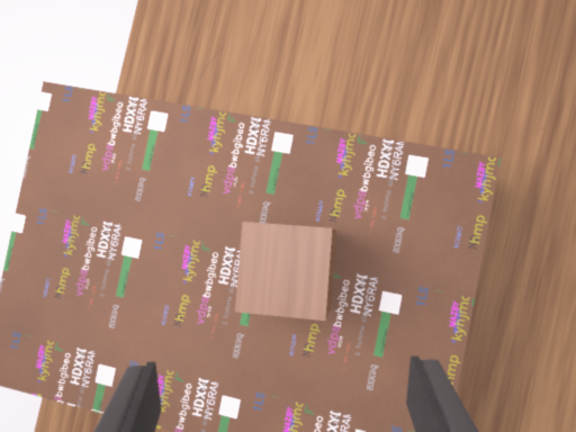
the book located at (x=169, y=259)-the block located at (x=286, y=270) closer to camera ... the block
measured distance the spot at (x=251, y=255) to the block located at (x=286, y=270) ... 0.012 meters
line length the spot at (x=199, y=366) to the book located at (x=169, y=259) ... 0.042 meters
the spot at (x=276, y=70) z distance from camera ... 0.230 meters
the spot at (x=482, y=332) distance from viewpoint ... 0.211 meters
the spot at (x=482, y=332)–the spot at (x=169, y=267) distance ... 0.130 meters
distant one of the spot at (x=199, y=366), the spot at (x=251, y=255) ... the spot at (x=199, y=366)
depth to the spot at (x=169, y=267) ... 0.195 meters
